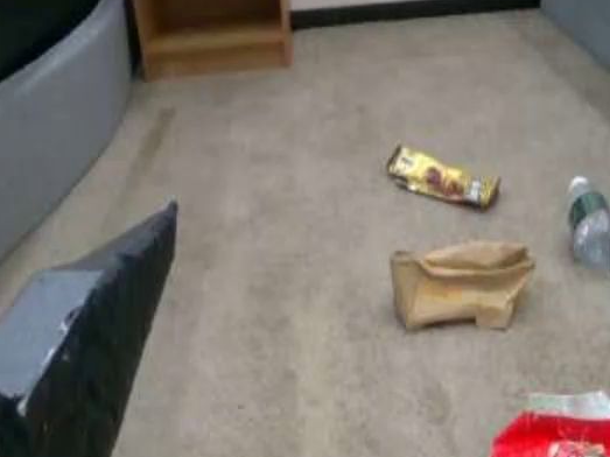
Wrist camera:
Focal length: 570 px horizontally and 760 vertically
Prompt: The surface at (288, 316) — depth? A rough figure will do. Write numbers in words.
Response: Seven hundred seventy-five millimetres

Prompt: ok so the surface at (479, 168) and the surface at (538, 311), which one is further away from the camera in this shot
Response: The surface at (479, 168)

Prompt: Tell me if the surface at (581, 169) is nearer to the camera than 2000 millimetres.
Response: Yes

